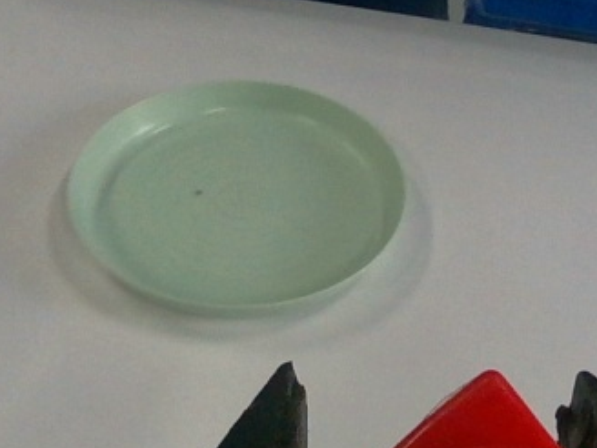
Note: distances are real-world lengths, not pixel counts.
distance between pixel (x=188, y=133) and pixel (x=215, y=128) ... 1.8 cm
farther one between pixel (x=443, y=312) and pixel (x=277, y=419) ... pixel (x=443, y=312)
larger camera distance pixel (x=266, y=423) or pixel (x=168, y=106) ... pixel (x=168, y=106)
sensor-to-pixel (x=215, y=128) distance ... 47.1 cm
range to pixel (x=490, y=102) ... 52.6 cm
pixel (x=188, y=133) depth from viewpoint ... 46.5 cm
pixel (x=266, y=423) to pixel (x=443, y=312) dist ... 30.7 cm
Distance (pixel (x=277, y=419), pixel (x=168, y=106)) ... 40.1 cm
